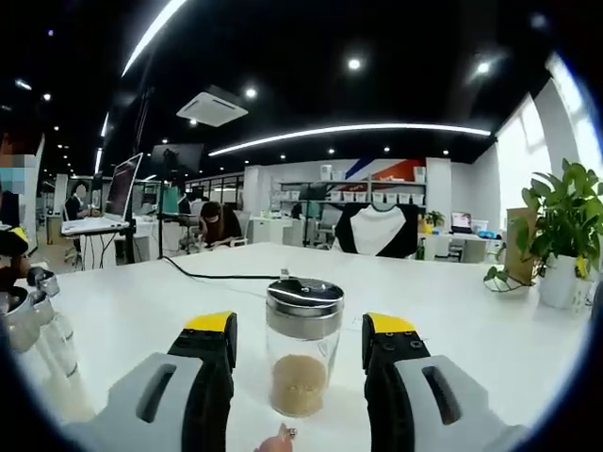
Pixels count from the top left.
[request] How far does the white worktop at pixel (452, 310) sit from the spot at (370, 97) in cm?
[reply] They're about 342 centimetres apart.
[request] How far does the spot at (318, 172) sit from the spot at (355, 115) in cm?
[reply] They're about 207 centimetres apart.
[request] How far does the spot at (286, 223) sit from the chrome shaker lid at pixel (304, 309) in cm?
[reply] They're about 376 centimetres apart.
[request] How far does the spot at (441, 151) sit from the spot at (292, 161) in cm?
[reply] They're about 403 centimetres apart.
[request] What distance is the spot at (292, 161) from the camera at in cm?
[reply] About 530 centimetres from the camera.
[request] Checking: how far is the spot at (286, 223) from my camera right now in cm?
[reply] 386 centimetres from the camera.
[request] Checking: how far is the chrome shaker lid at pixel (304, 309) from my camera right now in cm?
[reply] It's 11 centimetres away.
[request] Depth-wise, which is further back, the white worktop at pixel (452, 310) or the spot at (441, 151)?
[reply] Looks like the spot at (441, 151).
